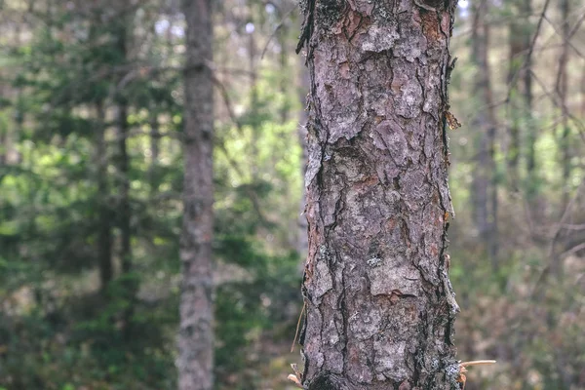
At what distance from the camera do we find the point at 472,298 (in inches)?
407

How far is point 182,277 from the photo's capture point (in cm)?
632

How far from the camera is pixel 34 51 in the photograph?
22.5 ft

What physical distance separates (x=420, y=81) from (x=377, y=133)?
0.22 m

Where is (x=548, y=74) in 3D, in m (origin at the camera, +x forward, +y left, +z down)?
(18.41, -9.08, -4.27)

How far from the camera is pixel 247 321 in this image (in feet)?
25.1

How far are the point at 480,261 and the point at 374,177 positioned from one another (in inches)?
496

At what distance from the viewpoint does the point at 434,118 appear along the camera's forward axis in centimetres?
171

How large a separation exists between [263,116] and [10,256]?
4154mm

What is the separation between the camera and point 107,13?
7469 millimetres

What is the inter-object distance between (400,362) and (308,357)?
12.4 inches

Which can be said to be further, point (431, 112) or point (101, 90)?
point (101, 90)

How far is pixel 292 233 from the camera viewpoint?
1415 cm

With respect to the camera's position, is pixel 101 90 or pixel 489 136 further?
pixel 489 136

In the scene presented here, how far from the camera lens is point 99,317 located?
7.32 metres

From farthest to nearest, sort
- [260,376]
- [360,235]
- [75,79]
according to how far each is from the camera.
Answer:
[260,376]
[75,79]
[360,235]

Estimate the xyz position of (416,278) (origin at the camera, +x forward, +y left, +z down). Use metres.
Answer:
(1.68, -0.40, 0.27)

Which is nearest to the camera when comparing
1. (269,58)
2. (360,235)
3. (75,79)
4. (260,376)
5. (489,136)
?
(360,235)

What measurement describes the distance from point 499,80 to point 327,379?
1634 cm

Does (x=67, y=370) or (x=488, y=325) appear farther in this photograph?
(x=488, y=325)

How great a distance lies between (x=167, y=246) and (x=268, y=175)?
11.0 feet

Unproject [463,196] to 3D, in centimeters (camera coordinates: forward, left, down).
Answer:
(1772, -584, 5)

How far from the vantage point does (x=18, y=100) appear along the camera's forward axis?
705 centimetres
